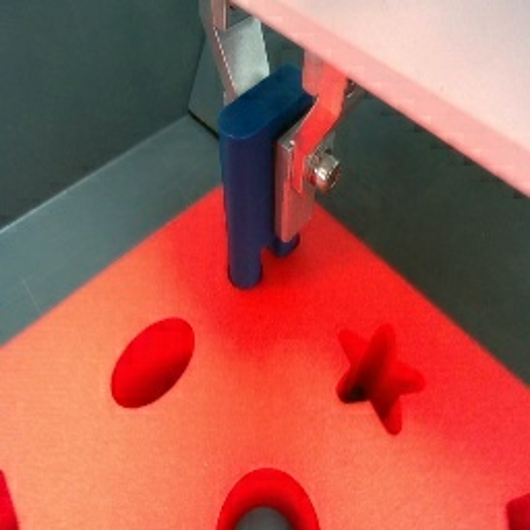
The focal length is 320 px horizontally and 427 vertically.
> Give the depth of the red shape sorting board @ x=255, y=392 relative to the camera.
13.0 centimeters
